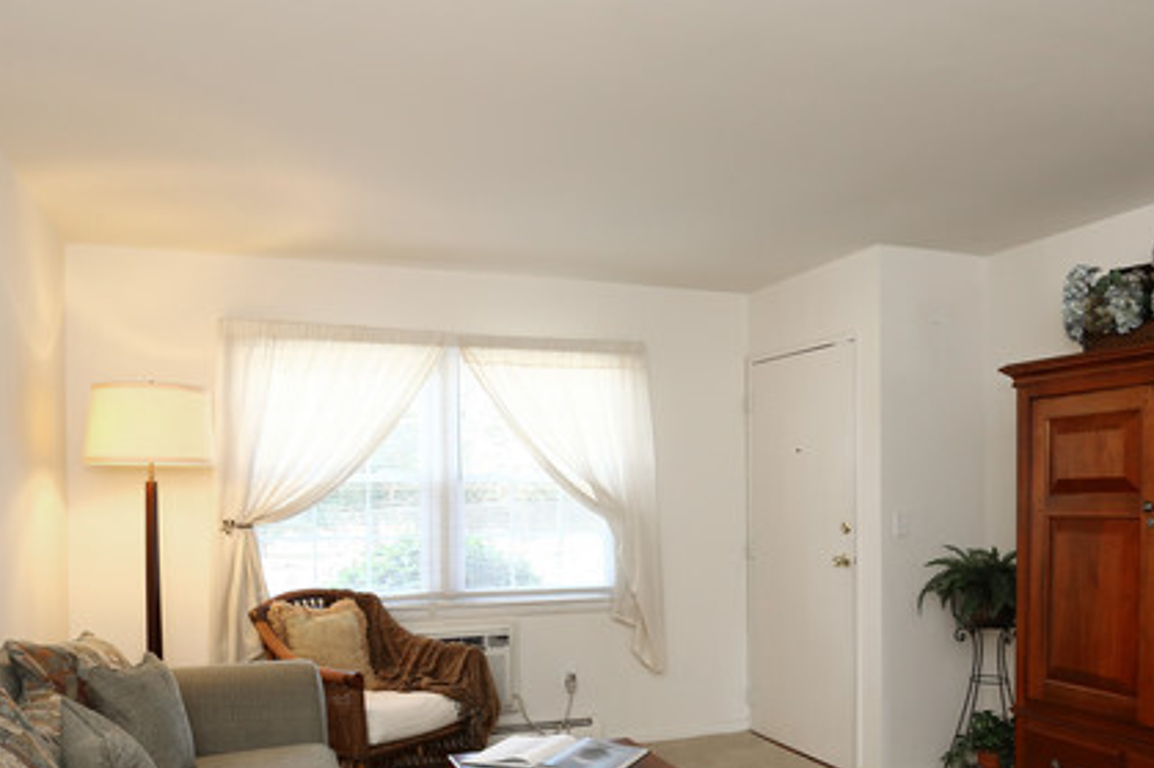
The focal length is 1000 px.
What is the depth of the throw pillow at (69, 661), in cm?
251.8
